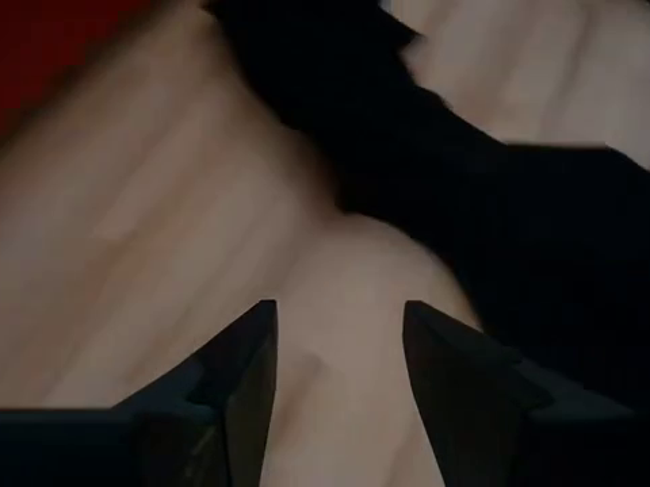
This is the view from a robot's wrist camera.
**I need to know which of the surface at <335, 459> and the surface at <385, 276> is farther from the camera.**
The surface at <385, 276>

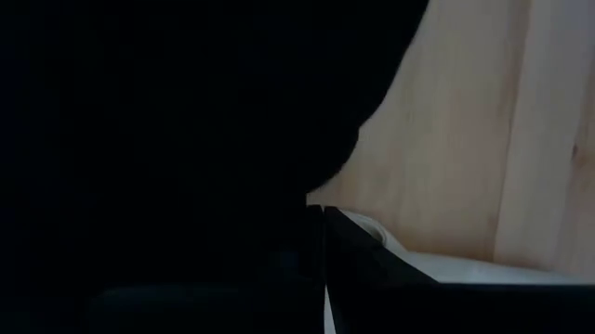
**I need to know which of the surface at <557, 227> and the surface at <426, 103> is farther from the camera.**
The surface at <557, 227>

